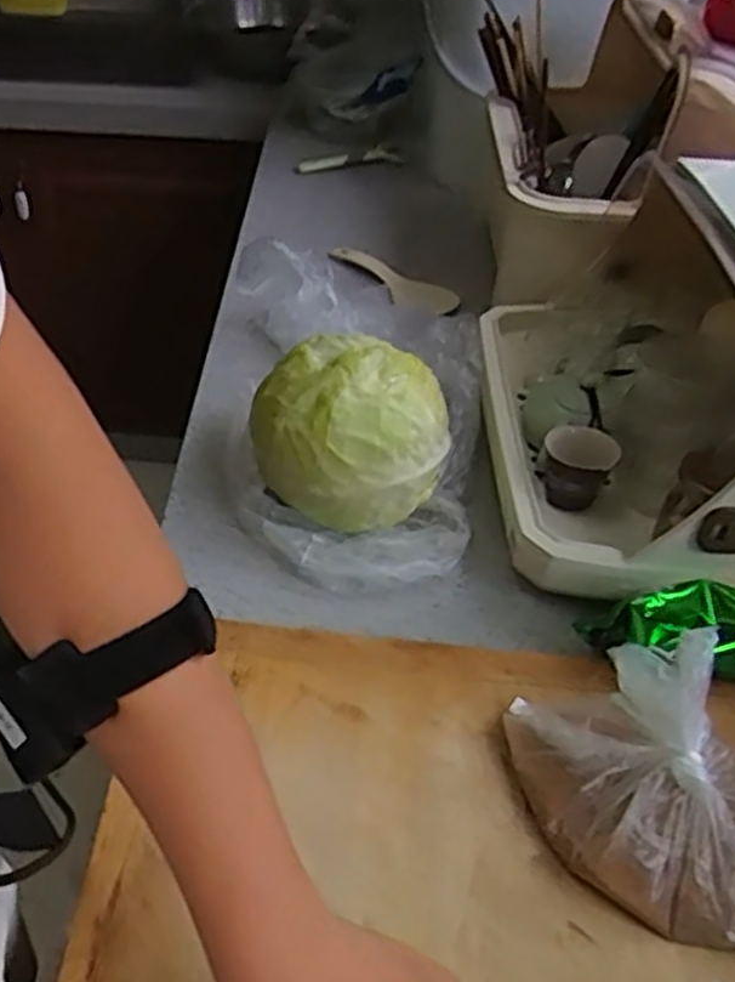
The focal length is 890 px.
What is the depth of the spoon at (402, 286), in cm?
103.2
